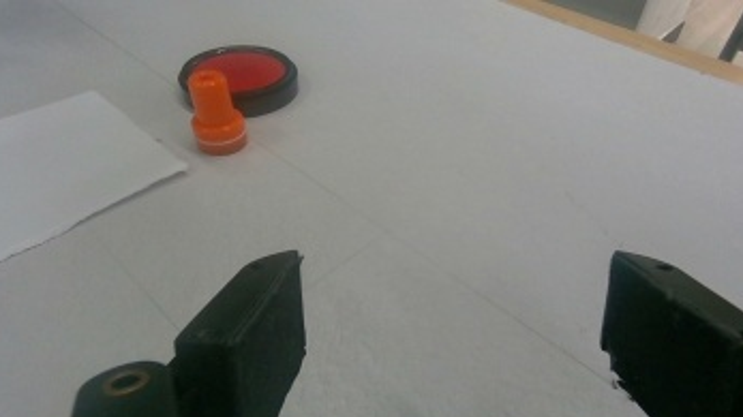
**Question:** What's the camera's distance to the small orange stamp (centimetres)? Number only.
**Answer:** 23.0

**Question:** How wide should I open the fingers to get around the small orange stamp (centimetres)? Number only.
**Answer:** 2.1

